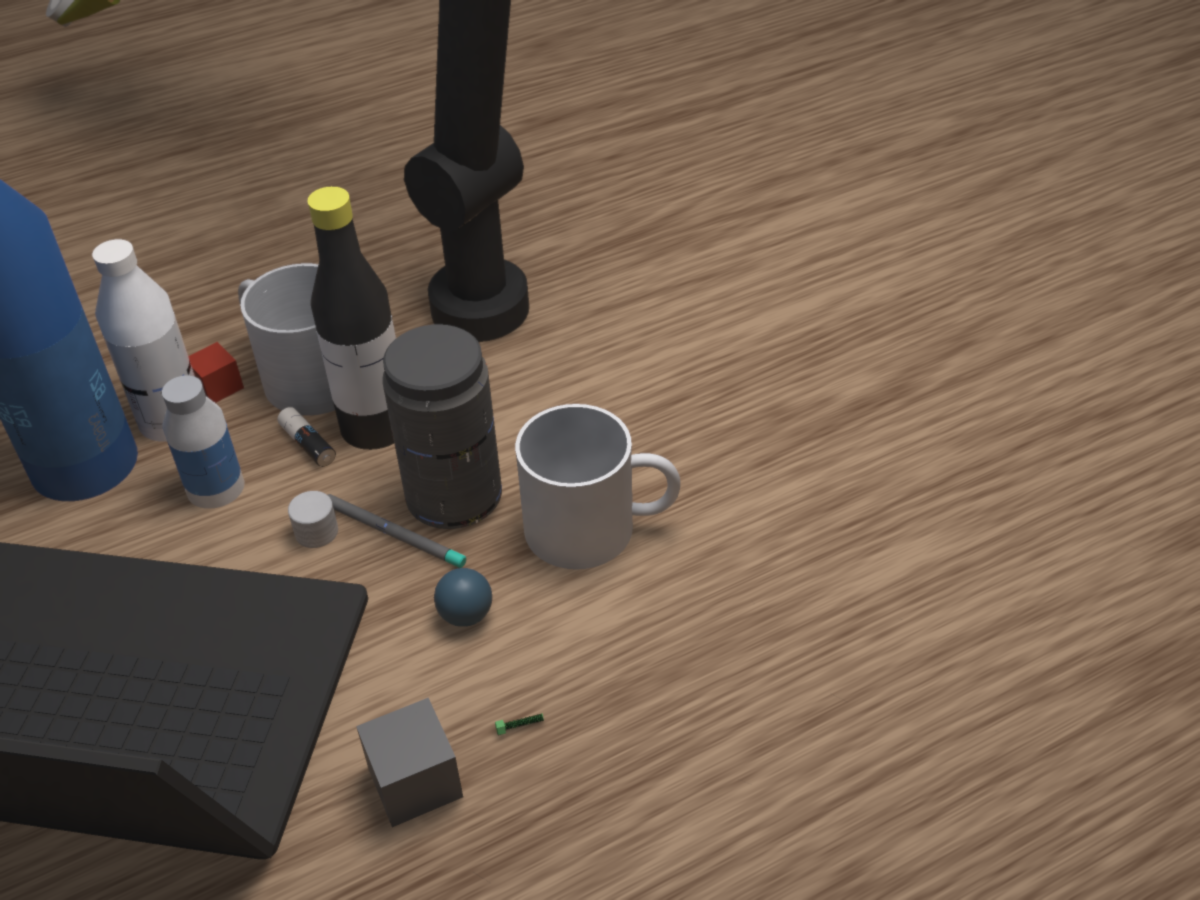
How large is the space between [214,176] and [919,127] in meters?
0.75

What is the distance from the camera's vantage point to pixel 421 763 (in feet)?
2.79

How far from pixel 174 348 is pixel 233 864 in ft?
1.41

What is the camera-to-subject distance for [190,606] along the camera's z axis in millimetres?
994

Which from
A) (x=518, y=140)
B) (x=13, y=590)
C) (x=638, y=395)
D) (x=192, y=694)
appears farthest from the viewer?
(x=518, y=140)

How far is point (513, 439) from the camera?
1.12 m

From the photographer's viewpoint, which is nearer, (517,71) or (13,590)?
(13,590)

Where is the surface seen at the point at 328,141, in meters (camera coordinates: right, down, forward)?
(-0.295, -0.335, 1.454)

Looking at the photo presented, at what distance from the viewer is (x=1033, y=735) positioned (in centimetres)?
91.0

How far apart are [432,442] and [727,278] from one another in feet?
1.34

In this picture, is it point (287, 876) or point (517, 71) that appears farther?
point (517, 71)

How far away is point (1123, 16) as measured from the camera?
159.6cm

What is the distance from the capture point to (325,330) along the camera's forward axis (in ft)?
3.39

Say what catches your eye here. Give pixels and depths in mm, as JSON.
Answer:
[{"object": "block", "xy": [410, 761], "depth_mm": 852}, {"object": "battery", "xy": [306, 437], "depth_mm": 1108}]

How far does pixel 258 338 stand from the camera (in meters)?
1.10

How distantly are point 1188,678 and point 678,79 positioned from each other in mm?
886

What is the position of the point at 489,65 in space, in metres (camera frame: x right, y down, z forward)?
(-0.084, -0.293, 1.021)

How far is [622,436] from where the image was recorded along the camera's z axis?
3.296 ft
